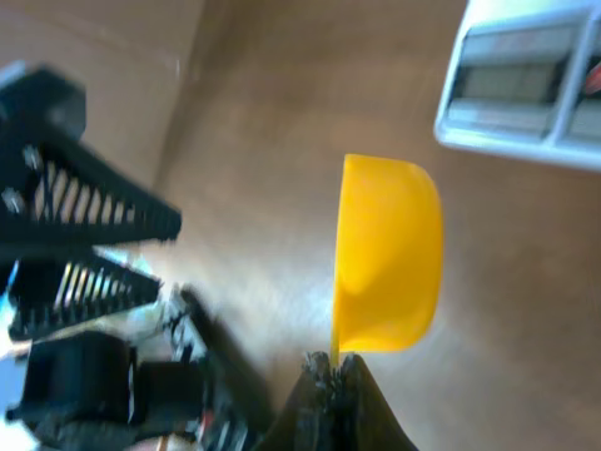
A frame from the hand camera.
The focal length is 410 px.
(1) Need the yellow scoop located at 388,263's length.
A. 3.3 inches
B. 9.8 inches
C. 1.9 inches
D. 5.7 inches
Solution: C
(2) Can you estimate how wide the yellow scoop located at 388,263 actually is?
A. 5.6 inches
B. 3.2 inches
C. 1.0 inches
D. 1.8 inches
Solution: C
(3) Out of the yellow scoop located at 388,263 and the scale located at 597,87, which one is the farther away?
A. the scale
B. the yellow scoop
Solution: A
